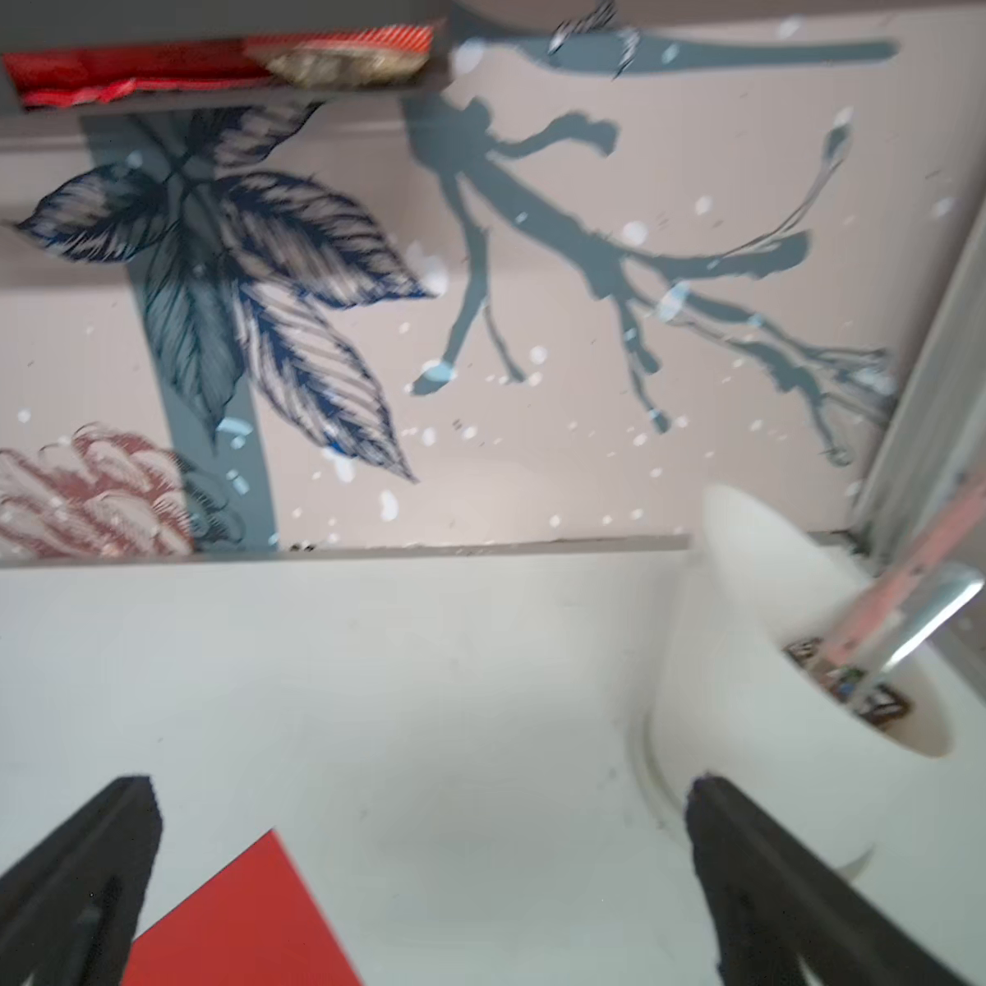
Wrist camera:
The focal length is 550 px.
**Question:** How far to the side of the end effector does the white cup seen at (744,721) lie, in centimeters?
**Answer:** Around 13.5 cm right.

**Question:** Homework: in the wrist camera image, how far above or below the gripper axis is the red paper seen at (245,933), in centimeters?
**Answer:** 22.8 cm down in the tool frame.

**Question:** How far should I advance the hand so its fingertips are level with the white cup seen at (744,721), in centimeters?
**Answer:** 10.4 cm more.

**Question:** Forward gap along the tool axis between gripper tips and the red paper seen at (245,933), in centimeters?
**Answer:** 9.4 cm.

**Question:** To center the gripper on the red paper seen at (245,933), go left or right?
**Answer:** It's left for the red paper seen at (245,933).

